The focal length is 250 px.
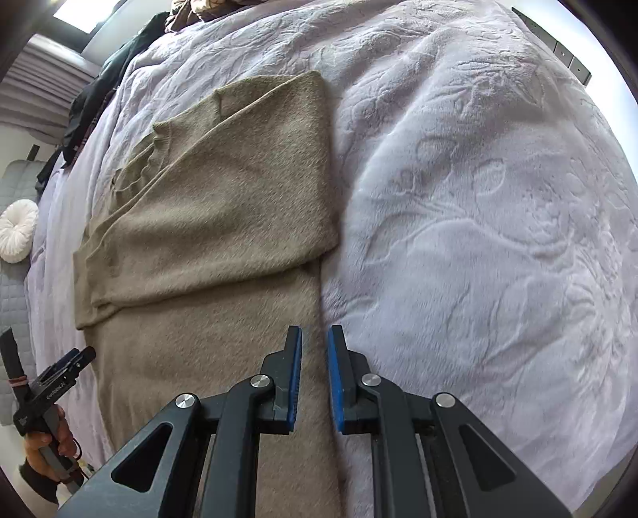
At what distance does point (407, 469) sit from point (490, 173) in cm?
14.2

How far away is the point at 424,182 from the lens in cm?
12.1

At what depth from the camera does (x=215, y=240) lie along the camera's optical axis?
0.609ft

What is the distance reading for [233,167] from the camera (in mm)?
188

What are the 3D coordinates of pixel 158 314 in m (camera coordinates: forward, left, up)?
(0.207, 0.153, -0.042)

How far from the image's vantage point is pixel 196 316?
0.19 meters

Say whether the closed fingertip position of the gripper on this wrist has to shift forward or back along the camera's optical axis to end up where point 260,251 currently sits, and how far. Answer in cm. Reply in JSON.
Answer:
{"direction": "forward", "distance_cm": 3.7}

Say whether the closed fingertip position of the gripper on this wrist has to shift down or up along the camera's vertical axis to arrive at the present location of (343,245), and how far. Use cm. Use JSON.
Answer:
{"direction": "up", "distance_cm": 5.2}

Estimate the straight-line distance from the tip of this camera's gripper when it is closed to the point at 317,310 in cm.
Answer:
2.2

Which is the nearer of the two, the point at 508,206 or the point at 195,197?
the point at 508,206

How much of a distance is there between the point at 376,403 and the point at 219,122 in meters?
0.25

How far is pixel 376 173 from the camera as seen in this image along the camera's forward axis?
135 mm

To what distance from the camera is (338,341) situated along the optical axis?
0.10 meters

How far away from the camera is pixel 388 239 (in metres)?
0.13

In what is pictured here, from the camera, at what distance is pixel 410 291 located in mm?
124

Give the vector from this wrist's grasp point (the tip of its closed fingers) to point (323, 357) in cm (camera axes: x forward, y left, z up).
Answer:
(1.2, -0.5, -1.5)

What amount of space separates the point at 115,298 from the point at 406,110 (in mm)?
356

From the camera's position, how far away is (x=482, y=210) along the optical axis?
0.11 metres

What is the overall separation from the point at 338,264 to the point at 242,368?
99 millimetres

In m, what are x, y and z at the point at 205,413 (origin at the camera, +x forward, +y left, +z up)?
(0.064, 0.035, -0.046)

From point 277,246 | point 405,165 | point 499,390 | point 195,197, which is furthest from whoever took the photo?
point 195,197

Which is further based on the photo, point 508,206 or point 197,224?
point 197,224

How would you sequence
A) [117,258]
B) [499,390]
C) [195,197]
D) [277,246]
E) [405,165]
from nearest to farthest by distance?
[499,390]
[405,165]
[277,246]
[195,197]
[117,258]

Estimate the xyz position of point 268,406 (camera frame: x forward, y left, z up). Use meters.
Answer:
(0.070, 0.014, -0.043)

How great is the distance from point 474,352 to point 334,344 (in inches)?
2.93

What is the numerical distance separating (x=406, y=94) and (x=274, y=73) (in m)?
0.13

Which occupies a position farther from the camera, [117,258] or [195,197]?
[117,258]
